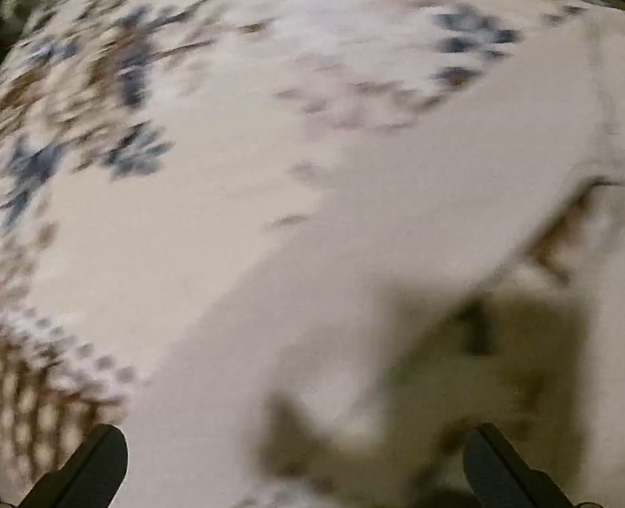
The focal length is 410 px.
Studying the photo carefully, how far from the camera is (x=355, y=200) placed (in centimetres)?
23.2

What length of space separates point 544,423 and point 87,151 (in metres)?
0.387

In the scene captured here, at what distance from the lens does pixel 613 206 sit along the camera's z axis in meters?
0.194

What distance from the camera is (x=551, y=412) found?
165 mm

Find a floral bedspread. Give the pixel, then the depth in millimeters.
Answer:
(169, 121), 294 millimeters

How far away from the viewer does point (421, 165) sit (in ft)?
0.757

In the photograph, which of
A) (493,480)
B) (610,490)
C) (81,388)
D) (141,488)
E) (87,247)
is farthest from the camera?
(87,247)

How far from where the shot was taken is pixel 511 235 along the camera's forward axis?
20.3 centimetres

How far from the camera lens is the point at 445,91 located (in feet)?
0.818

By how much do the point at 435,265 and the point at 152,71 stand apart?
0.298 m

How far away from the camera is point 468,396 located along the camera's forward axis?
181 millimetres

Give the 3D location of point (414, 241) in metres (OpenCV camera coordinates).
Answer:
(0.055, -0.007, 0.214)

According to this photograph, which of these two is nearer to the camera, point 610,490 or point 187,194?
point 610,490

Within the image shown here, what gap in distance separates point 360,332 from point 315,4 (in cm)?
28.2

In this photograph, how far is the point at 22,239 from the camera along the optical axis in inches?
11.86

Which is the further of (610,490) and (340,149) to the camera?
(340,149)

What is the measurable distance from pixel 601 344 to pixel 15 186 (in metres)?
0.500

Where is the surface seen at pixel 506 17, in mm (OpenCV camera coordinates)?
(160, -199, 266)
